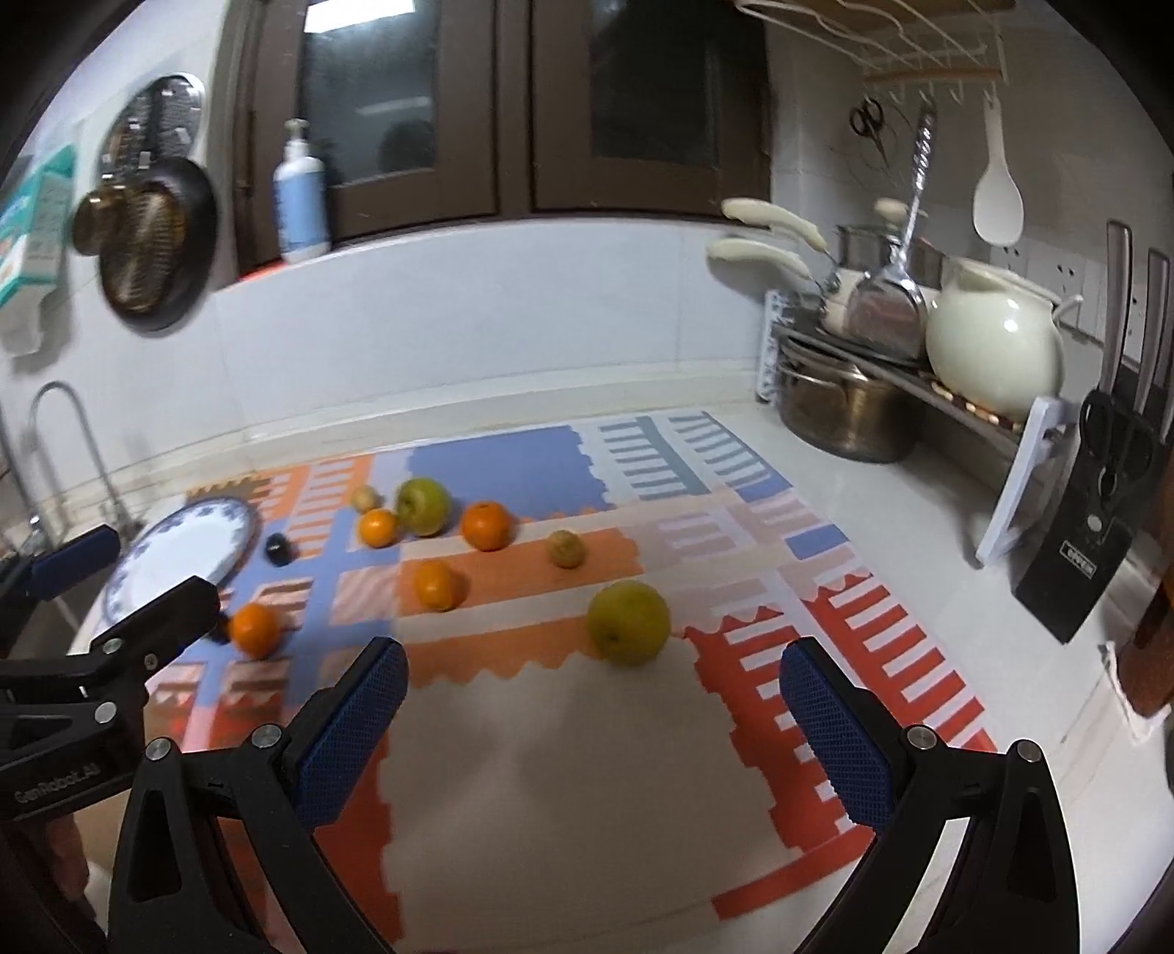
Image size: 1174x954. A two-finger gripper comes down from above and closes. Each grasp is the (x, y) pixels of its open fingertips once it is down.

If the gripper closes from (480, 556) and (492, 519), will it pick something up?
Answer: Yes

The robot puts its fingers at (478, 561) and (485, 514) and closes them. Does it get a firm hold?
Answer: Yes

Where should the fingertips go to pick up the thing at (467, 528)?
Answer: [[448, 539], [526, 532]]

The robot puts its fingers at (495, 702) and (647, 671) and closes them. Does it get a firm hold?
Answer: No

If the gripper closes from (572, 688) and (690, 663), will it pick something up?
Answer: No

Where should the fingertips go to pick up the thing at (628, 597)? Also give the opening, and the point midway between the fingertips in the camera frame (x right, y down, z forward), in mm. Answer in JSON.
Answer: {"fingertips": [[569, 633], [686, 640]], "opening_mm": 69, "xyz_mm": [20, 78, 258]}

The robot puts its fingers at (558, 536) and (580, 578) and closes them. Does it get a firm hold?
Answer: Yes

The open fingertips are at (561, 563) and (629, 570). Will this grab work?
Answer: No

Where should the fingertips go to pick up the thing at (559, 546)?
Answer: [[534, 552], [599, 561]]

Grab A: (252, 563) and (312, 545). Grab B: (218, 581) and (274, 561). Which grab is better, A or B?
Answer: A

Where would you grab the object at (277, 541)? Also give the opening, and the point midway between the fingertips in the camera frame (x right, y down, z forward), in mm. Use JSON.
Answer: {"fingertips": [[260, 567], [302, 544]], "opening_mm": 46, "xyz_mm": [-276, 44, 329]}

